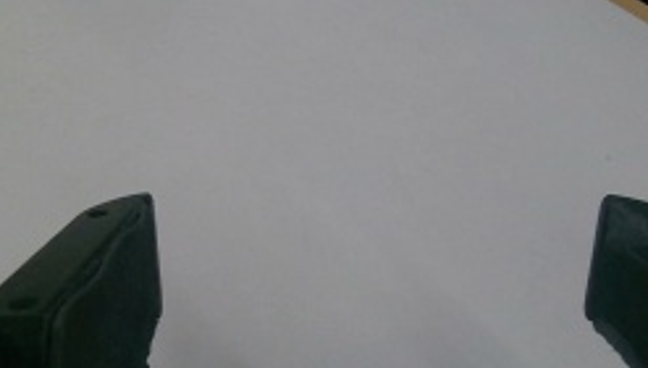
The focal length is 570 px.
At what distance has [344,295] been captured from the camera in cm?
16.3

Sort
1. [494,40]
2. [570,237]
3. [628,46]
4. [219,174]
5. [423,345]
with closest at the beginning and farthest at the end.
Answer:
[423,345], [219,174], [570,237], [494,40], [628,46]

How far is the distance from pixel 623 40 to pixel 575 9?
36 millimetres

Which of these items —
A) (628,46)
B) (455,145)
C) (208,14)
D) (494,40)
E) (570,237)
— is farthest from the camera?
(628,46)

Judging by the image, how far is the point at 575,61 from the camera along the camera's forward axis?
0.303 m

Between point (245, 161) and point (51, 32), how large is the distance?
0.093 meters

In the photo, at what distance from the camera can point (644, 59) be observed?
0.328m

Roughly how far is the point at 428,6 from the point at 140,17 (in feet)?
0.499

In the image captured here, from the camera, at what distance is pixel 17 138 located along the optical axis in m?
0.174

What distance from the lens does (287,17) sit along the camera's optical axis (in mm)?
262

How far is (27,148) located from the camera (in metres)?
0.172

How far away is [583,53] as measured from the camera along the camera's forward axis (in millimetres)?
312

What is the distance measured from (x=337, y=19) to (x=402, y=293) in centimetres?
15.2

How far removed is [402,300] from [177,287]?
0.064m

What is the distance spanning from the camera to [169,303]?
5.83 inches

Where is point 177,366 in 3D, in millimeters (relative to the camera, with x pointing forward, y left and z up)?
(137, 35, -44)

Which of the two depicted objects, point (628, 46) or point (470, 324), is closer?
point (470, 324)

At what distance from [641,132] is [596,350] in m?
0.140

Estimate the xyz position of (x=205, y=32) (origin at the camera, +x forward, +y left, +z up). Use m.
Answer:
(0.238, 0.049, 0.063)

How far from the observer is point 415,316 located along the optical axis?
0.164m

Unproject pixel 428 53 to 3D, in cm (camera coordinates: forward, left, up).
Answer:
(27.1, -5.0, 6.1)

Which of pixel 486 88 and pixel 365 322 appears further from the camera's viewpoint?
pixel 486 88

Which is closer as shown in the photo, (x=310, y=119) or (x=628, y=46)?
(x=310, y=119)
